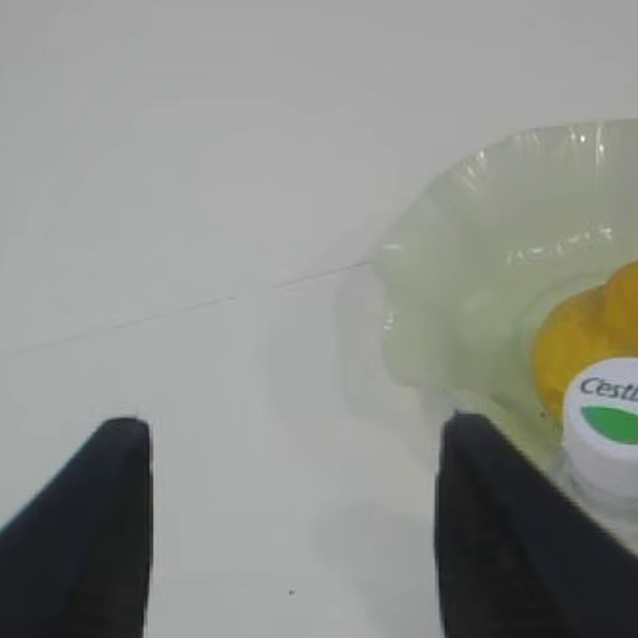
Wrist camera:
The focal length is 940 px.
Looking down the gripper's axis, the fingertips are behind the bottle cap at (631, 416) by 9.6 cm.
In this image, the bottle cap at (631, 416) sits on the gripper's right.
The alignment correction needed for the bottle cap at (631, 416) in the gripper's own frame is 8.2 cm to the right and 4.9 cm down.
